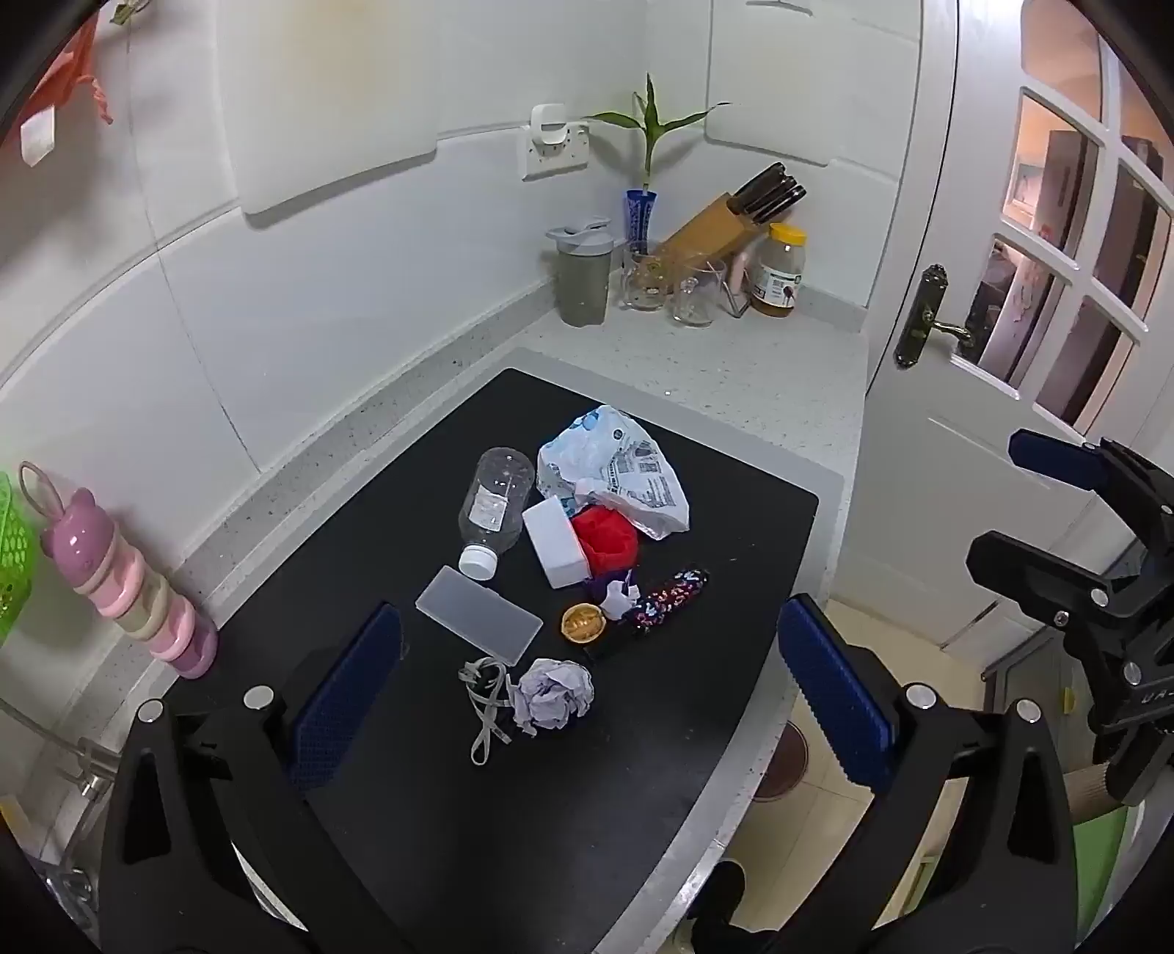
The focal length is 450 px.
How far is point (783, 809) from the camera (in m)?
0.834
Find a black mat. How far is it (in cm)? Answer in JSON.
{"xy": [661, 771], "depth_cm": 28.3}
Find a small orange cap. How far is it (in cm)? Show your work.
Position in the image: (584, 624)
Edge pixels: (566, 639), (598, 607)
Size in the image = √((598 - 566)² + (639 - 607)²) = 45 px
Actual size ≈ 3.8 cm
Distance = focal length × actual size / size in the image = 450 × 3.8 / 45 = 38.0 cm
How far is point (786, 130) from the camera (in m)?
0.564
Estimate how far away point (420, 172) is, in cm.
40.1
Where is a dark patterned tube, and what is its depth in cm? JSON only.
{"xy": [665, 607], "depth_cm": 35.7}
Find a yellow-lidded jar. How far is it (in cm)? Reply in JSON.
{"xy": [782, 272], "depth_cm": 69.6}
